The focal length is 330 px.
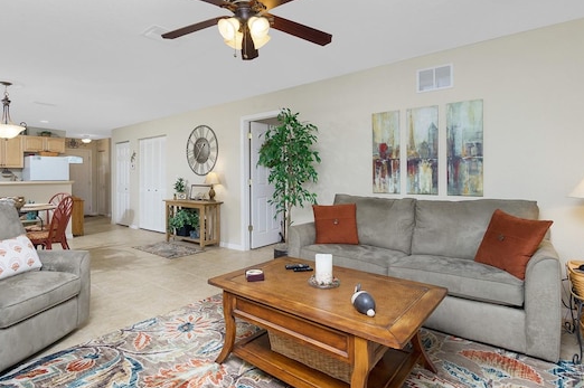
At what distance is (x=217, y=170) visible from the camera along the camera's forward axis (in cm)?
559

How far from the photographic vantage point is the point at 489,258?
8.49 feet

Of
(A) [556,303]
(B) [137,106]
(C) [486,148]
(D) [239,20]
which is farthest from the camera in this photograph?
(B) [137,106]

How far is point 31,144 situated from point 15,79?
4.09m

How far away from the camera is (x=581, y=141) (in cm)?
274

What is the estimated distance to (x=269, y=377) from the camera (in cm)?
199

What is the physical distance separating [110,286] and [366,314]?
9.82 feet

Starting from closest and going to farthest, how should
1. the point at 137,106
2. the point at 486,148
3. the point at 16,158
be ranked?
the point at 486,148, the point at 137,106, the point at 16,158

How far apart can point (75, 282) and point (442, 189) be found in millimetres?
3361

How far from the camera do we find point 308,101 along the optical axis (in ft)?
14.3

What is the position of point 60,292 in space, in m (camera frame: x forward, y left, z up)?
(2.24, 1.62, -0.68)

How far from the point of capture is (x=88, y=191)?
9.59 m

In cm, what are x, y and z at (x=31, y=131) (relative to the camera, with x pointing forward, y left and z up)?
(753, 628, 152)

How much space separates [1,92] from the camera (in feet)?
14.4

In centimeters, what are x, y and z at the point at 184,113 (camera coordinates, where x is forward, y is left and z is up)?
(612, 208, 156)

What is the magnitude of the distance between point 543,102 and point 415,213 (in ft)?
4.64

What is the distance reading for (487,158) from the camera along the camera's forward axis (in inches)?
124

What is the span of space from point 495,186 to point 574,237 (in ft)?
2.25

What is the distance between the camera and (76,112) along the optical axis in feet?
19.1

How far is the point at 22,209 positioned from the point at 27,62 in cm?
177

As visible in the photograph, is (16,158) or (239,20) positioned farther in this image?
(16,158)

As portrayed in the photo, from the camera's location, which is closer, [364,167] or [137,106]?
[364,167]

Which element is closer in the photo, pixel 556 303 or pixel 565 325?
pixel 556 303
